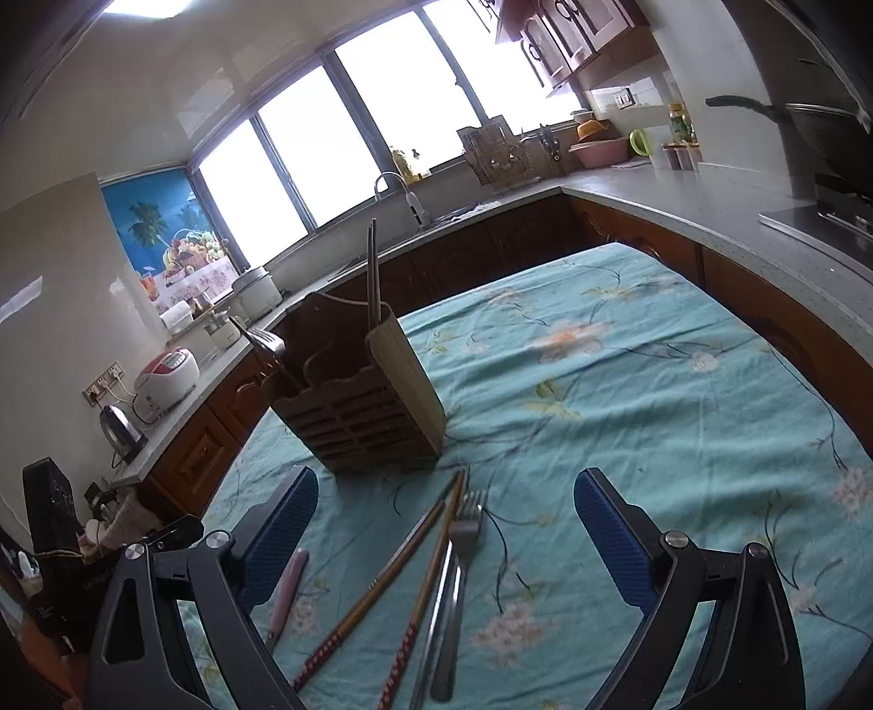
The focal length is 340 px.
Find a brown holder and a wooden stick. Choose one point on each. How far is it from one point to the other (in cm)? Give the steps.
Brown holder: pixel (368, 405), depth ≈ 29.2 cm
Wooden stick: pixel (407, 642), depth ≈ 17.2 cm
Gap across the image ≈ 15.7 cm
Depth gap = 29.2 - 17.2 = 12.0 cm
Straight-line distance = √(gap across the image² + depth gap²) = √(15.7² + 12.0²) = 19.8 cm
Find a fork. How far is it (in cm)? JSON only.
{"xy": [465, 528], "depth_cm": 23.6}
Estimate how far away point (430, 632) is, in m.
0.175
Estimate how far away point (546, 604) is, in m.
0.164
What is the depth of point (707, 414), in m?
0.207
